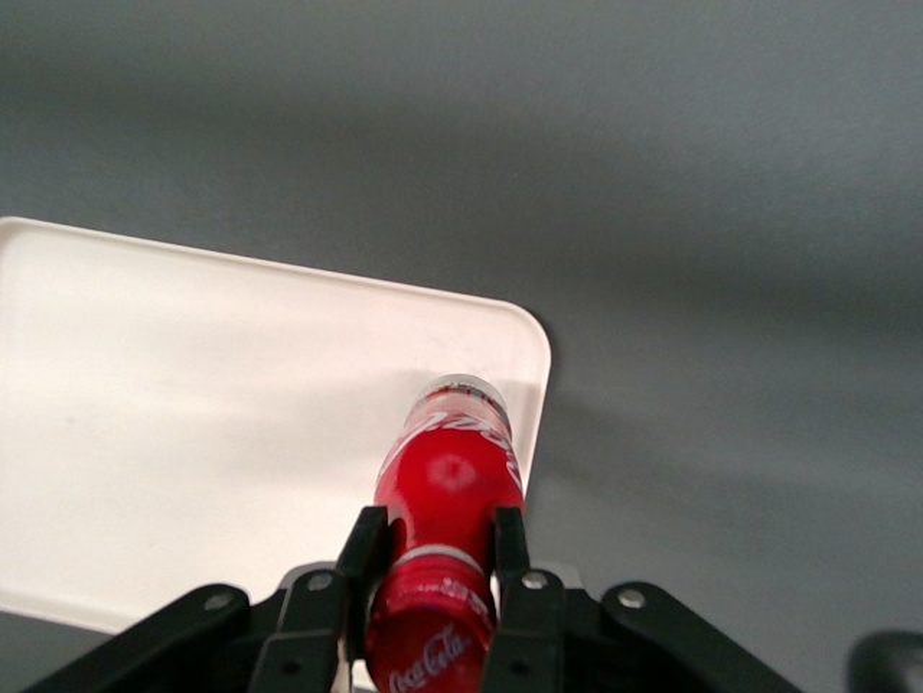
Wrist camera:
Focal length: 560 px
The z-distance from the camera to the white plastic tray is 35.1 cm.
